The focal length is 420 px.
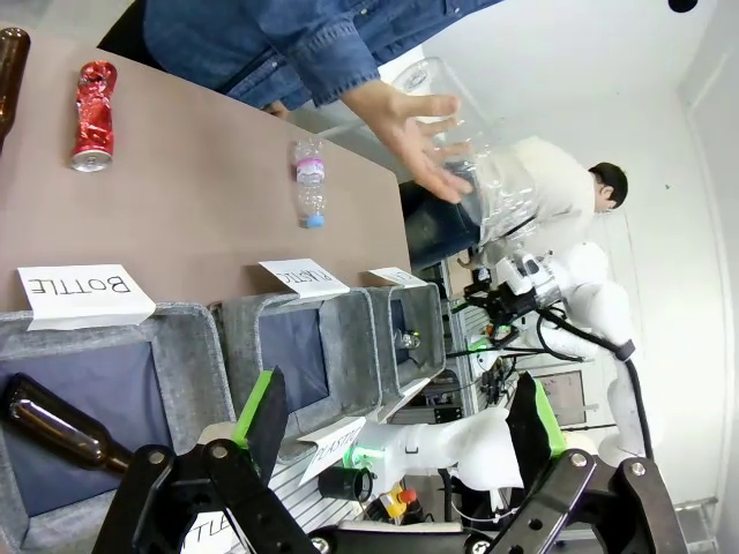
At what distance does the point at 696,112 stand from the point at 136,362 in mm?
3081

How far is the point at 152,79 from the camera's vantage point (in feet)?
1.590

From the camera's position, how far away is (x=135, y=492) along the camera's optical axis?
0.082m

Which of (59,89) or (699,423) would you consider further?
(699,423)

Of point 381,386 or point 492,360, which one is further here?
point 492,360

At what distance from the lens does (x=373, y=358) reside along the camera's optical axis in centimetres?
74.0

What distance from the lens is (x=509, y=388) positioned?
7.555 ft

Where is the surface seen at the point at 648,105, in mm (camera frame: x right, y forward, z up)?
(1974, 2201, 1237)

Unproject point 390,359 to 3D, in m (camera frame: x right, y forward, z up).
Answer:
(0.058, 0.782, -0.139)

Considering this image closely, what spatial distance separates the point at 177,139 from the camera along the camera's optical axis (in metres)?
0.521

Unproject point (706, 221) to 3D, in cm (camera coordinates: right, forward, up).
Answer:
(222.1, 201.3, 41.8)

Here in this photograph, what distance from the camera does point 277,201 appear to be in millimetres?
695

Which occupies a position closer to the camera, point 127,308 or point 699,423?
point 127,308

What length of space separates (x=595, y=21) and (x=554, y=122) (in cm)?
99.6

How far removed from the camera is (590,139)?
2474 millimetres

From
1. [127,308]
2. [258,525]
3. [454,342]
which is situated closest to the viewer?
[258,525]

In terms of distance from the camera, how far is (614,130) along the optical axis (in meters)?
2.364

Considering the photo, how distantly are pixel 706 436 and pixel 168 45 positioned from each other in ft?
10.840

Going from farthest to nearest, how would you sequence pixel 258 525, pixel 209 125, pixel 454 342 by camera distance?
pixel 454 342 → pixel 209 125 → pixel 258 525

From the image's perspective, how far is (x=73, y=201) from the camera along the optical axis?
1.261 ft

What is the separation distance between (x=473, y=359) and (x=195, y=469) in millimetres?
1877

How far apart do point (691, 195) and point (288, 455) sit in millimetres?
2836

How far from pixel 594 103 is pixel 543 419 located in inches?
122.09
